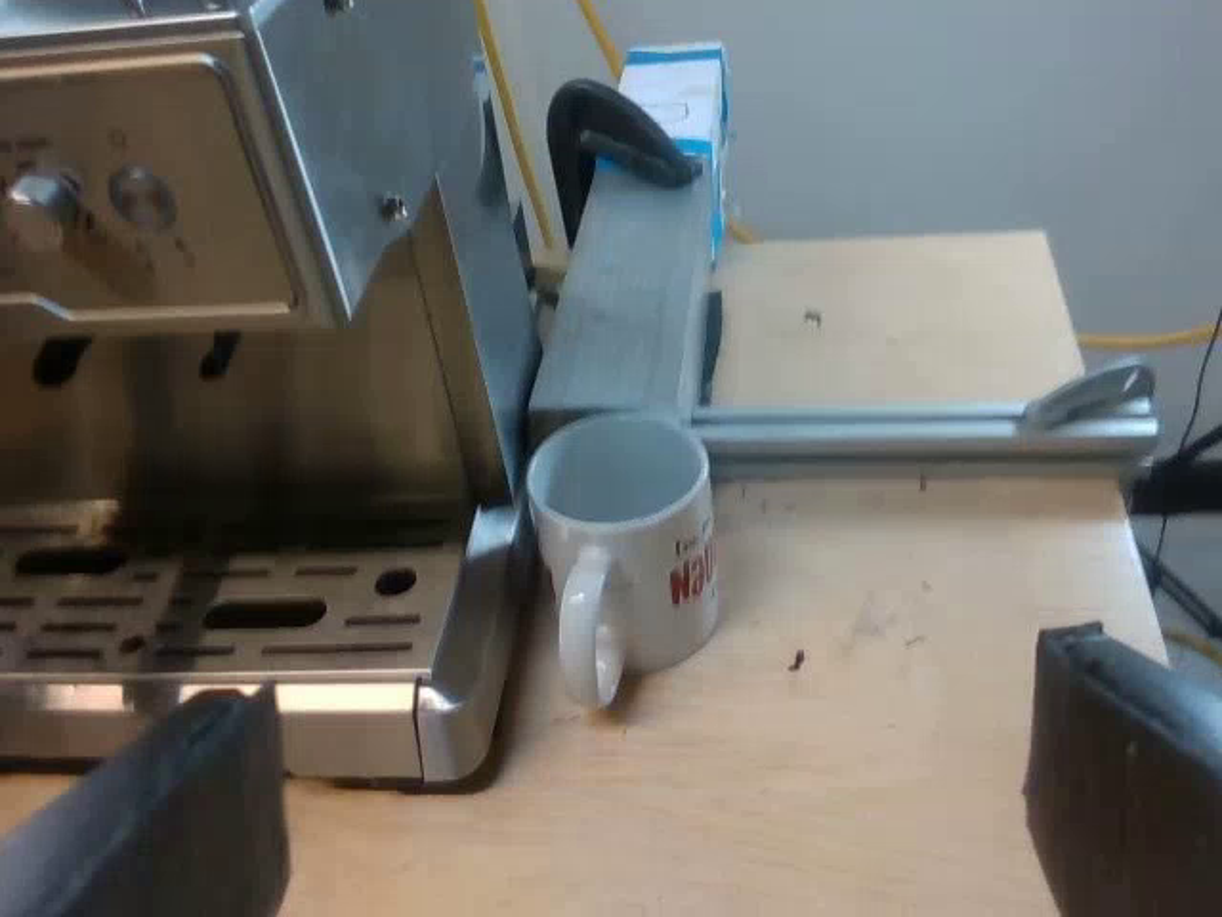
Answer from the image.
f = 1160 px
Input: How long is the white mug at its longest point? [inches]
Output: 4.8
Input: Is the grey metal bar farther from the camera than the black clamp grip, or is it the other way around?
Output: black clamp grip
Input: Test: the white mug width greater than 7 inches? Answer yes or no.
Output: No
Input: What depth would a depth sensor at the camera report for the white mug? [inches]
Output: 19.2
